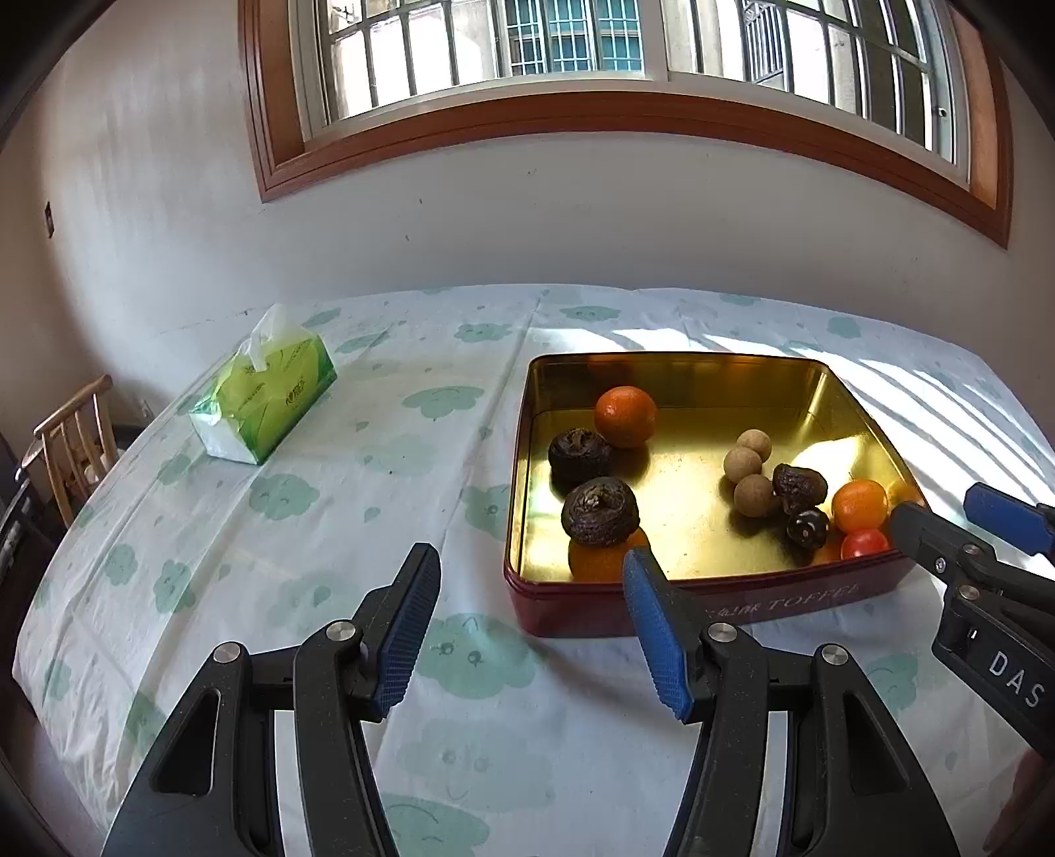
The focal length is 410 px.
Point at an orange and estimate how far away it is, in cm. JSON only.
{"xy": [624, 414], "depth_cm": 24.6}
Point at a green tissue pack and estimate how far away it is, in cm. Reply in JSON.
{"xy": [280, 370], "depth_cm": 31.0}
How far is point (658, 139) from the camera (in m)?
0.444
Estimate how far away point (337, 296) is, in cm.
72.5
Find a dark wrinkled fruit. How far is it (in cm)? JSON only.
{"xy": [599, 516], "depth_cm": 16.5}
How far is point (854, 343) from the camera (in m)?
0.370
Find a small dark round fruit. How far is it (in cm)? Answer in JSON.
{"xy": [580, 456], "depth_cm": 23.6}
